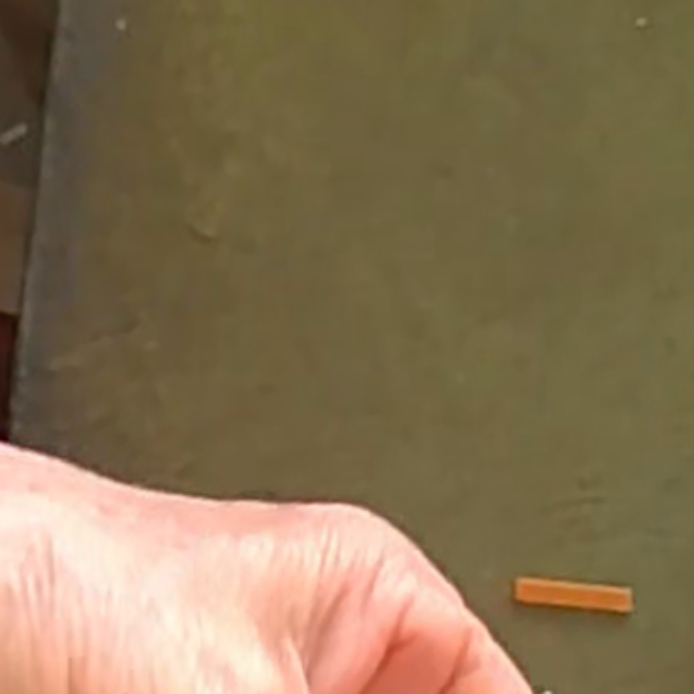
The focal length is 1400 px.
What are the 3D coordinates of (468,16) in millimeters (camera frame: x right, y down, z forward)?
(26, -70, 295)

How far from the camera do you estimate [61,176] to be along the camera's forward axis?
281mm

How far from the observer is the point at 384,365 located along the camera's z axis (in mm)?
272

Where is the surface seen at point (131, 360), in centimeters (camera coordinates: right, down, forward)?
(-4.0, 0.2, 27.0)

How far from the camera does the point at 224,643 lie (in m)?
0.17

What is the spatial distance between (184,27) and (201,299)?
0.06 meters

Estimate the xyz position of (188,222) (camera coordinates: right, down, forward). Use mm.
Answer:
(-31, -25, 278)

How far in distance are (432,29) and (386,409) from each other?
82 millimetres

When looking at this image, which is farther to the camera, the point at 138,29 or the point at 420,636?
the point at 138,29

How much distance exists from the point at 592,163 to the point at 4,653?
167 millimetres

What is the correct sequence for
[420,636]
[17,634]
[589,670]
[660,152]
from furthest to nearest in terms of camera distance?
[660,152]
[589,670]
[420,636]
[17,634]

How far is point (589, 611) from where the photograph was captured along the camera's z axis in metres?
0.26

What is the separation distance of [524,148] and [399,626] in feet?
0.41

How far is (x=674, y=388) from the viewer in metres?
0.27

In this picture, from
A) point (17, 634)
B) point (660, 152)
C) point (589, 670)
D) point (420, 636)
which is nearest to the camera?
point (17, 634)

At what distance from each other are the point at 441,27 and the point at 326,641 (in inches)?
5.86

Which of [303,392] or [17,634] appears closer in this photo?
[17,634]

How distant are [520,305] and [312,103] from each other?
5.9cm

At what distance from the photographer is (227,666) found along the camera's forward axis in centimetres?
17.1

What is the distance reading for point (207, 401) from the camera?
0.875 feet

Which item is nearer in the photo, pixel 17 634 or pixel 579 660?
pixel 17 634

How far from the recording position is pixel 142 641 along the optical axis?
17.0cm

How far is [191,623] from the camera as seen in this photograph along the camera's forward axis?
0.573ft
